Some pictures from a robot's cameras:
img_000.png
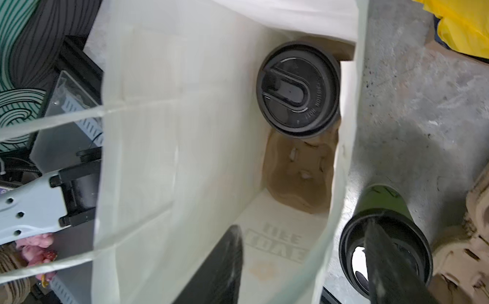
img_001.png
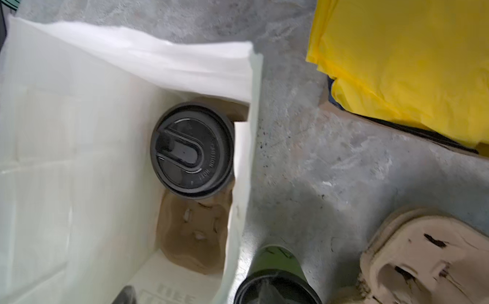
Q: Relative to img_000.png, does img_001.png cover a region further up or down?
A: Up
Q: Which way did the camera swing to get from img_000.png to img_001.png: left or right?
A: Right
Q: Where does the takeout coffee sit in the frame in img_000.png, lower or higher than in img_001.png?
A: Higher
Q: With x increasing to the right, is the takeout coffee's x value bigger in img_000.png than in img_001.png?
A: Yes
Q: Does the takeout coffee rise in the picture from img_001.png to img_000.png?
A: Yes
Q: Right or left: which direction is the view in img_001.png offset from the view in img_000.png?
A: Right
